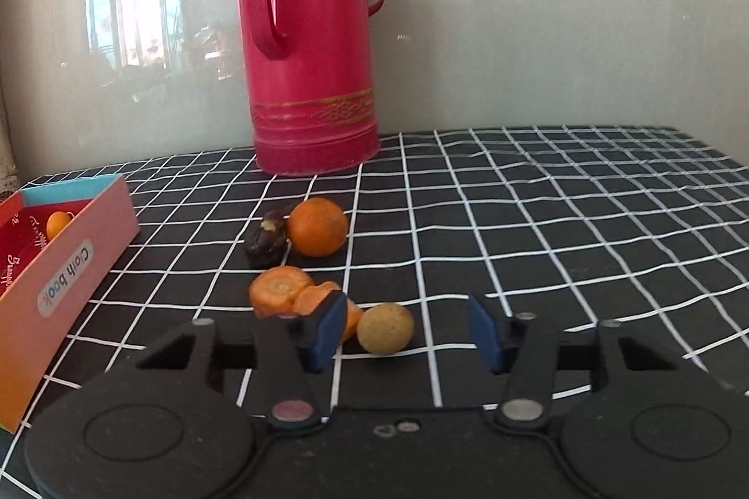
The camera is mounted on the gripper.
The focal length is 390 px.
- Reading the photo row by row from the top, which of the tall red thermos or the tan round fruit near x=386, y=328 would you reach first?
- The tall red thermos
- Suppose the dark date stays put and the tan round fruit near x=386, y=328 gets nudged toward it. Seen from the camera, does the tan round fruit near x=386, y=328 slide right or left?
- Left
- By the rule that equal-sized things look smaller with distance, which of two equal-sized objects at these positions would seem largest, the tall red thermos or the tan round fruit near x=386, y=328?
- The tan round fruit
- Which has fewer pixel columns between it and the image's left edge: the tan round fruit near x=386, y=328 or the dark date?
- The dark date
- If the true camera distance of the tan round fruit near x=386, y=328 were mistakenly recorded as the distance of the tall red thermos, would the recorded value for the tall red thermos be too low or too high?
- Too low
